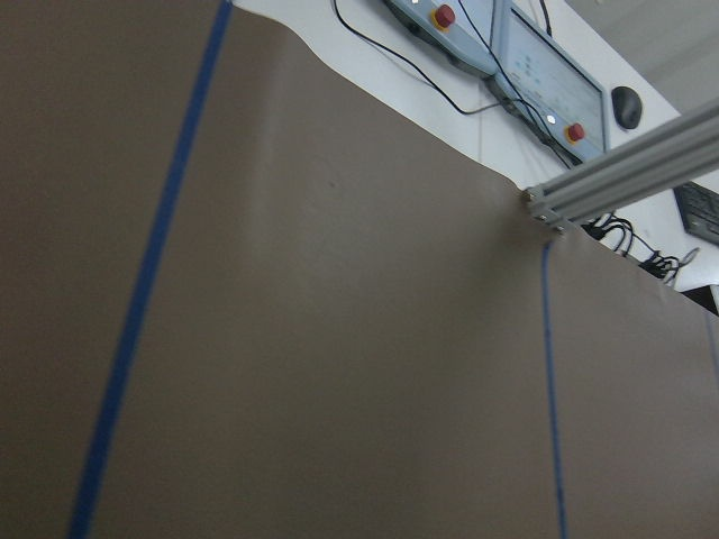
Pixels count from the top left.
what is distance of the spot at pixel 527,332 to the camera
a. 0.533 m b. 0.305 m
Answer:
a
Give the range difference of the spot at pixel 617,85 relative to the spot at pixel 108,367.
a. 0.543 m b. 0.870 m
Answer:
b
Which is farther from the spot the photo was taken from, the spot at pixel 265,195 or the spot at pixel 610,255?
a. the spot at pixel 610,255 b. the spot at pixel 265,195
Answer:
a
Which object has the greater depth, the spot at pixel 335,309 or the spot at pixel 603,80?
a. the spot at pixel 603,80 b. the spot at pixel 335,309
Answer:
a
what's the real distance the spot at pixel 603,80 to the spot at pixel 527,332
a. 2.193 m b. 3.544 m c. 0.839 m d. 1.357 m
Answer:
c
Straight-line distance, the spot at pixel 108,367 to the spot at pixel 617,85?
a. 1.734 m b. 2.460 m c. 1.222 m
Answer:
c
